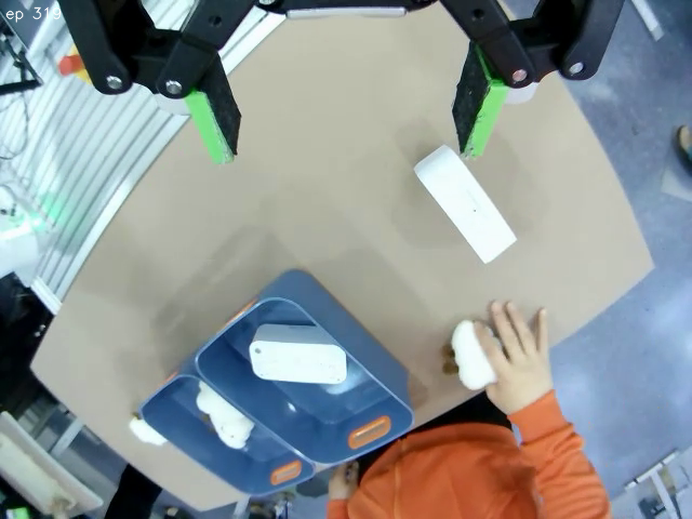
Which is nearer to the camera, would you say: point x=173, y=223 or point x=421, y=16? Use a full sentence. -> Looking at point x=173, y=223 and point x=421, y=16, the camera sits closer to point x=421, y=16.
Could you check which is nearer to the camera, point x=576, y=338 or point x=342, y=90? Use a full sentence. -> Comparing how far point x=576, y=338 and point x=342, y=90 are from the camera, the nearer is point x=342, y=90.
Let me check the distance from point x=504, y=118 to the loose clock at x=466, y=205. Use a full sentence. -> Point x=504, y=118 and the loose clock at x=466, y=205 sit about 131 mm from each other.
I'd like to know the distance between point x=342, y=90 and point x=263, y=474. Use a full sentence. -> As the crow flies, point x=342, y=90 to point x=263, y=474 is 677 mm.
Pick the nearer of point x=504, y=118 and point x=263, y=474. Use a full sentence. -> In the comparison between point x=504, y=118 and point x=263, y=474, the closer to the camera is point x=504, y=118.
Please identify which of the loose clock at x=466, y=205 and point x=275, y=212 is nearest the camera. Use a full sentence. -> Comparing how far the loose clock at x=466, y=205 and point x=275, y=212 are from the camera, the nearer is the loose clock at x=466, y=205.
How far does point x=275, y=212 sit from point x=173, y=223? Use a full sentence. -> The distance of point x=173, y=223 from point x=275, y=212 is about 157 mm.
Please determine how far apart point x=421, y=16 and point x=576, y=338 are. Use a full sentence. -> A straight line from point x=421, y=16 to point x=576, y=338 would be 1720 mm long.
